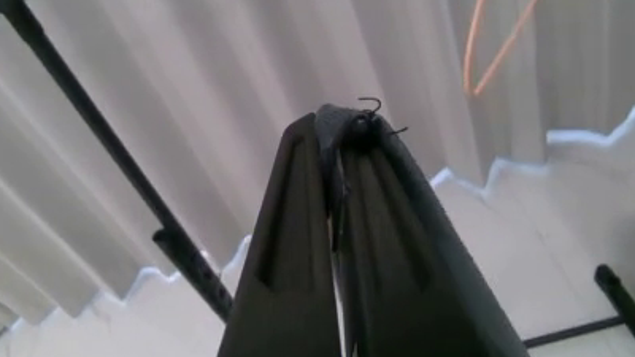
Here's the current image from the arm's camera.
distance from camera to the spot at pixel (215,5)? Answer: 1.12 meters
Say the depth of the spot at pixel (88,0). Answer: 1.06 meters
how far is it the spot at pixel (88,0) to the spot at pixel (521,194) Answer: 1.22 meters
